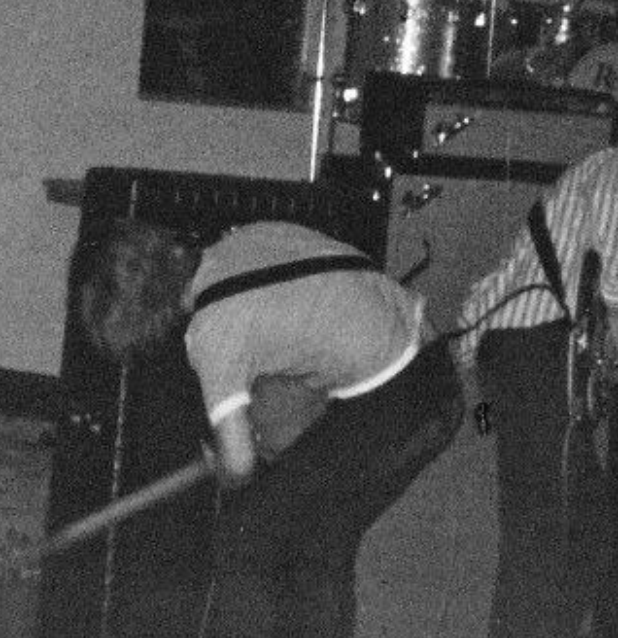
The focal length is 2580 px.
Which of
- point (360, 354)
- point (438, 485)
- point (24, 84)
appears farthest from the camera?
point (24, 84)

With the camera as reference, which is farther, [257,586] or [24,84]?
[24,84]

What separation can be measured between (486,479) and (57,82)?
2.70 metres

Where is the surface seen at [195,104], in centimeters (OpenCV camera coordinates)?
(-40, -75, 897)

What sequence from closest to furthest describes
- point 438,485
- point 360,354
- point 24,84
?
point 360,354 < point 438,485 < point 24,84

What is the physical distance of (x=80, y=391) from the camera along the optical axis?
609 centimetres

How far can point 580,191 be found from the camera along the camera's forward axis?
5815mm

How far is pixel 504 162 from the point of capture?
21.0 feet

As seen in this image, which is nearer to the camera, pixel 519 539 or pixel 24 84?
pixel 519 539

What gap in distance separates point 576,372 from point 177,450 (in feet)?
3.13

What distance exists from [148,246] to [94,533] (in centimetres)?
87

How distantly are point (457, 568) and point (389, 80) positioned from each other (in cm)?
127

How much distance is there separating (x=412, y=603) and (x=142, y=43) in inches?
114

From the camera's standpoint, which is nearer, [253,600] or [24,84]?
[253,600]

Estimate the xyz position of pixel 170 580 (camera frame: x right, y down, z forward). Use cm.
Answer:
(-33, 62, 615)

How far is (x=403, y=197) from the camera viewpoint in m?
6.32

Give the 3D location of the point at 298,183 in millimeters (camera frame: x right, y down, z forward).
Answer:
(-26, -328, 6251)

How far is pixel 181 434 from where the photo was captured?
6095mm

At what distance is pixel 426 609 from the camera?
6.63 meters

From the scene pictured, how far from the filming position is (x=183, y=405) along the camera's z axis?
240 inches

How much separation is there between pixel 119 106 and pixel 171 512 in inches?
116

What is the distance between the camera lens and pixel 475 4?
745 cm

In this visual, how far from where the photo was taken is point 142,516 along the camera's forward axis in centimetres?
609
